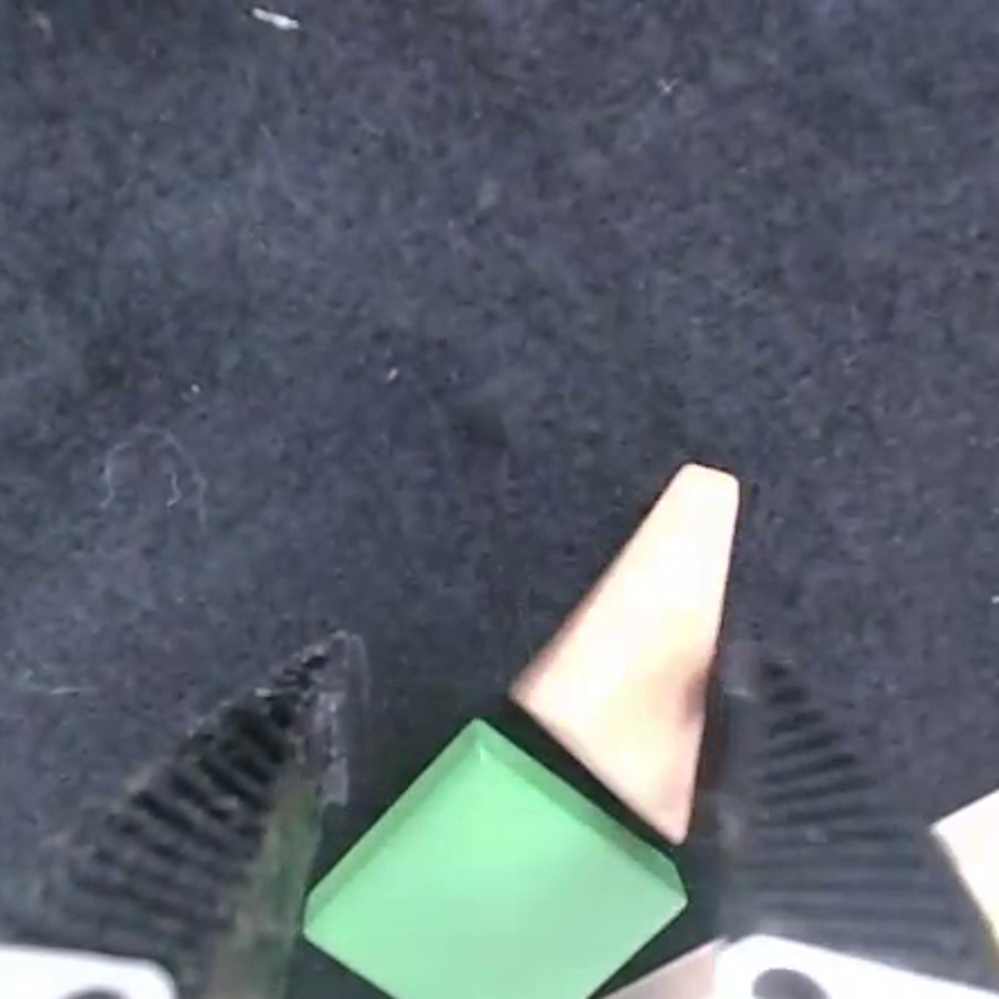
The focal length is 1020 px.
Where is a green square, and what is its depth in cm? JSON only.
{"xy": [490, 873], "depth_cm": 12.8}
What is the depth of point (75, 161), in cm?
11.6
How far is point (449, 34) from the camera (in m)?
0.11
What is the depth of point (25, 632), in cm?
13.5
